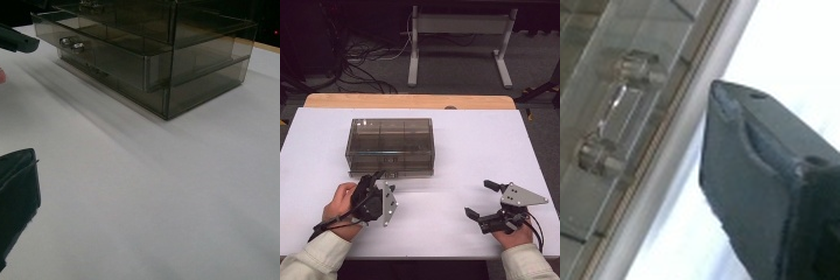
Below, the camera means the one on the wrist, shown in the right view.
The drawer handle at pixel (615, 109) sits 17.1 centimeters from the camera.
From where the picture was taken, the spot at (796, 92) is about 17.3 centimeters away.
The z-distance from the camera to the spot at (582, 217) is 17.5 centimeters.
The distance between the lens and the spot at (610, 71) is 16.6 centimeters.
